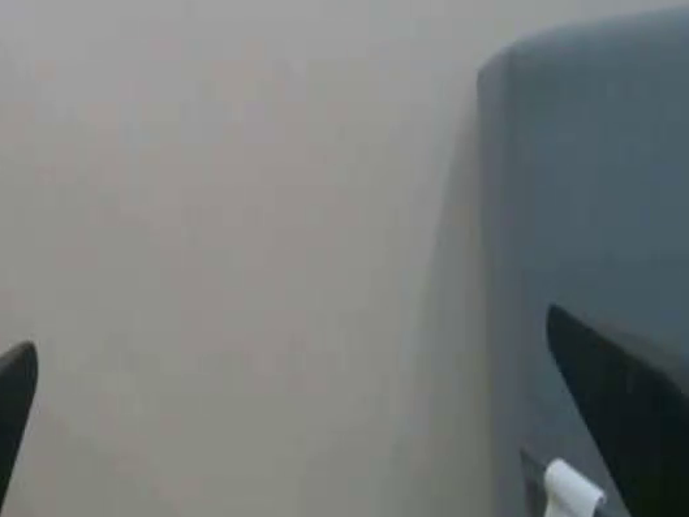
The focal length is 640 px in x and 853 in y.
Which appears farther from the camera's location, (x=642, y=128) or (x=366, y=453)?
(x=366, y=453)

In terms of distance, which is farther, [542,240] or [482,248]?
[482,248]

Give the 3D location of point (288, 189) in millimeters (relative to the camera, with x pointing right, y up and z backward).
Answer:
(-75, 67, -834)

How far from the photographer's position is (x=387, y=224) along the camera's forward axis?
848 mm

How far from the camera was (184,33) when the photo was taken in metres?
0.81

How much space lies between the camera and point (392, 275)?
85.4 centimetres

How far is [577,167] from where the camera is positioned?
698 millimetres

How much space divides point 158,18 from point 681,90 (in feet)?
1.94

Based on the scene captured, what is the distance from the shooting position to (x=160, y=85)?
2.655 ft

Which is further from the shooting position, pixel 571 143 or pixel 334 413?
pixel 334 413

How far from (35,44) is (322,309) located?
18.02 inches

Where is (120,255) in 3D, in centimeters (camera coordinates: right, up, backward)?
(-29.8, 0.3, -81.9)

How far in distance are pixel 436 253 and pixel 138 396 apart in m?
0.42

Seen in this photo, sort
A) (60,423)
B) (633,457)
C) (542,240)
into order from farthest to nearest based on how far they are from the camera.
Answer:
(60,423), (542,240), (633,457)

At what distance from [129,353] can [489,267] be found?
1.539 feet

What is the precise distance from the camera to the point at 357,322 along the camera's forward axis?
85.4cm

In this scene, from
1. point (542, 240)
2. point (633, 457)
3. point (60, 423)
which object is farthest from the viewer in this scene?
point (60, 423)

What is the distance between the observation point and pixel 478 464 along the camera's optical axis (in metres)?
0.88

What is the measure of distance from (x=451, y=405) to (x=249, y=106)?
1.297 ft

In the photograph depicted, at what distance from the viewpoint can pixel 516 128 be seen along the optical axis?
71.0 cm

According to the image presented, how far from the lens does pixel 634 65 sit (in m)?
0.70

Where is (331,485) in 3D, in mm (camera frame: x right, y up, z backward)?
(-20, -229, -868)

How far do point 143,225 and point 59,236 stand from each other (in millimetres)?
116
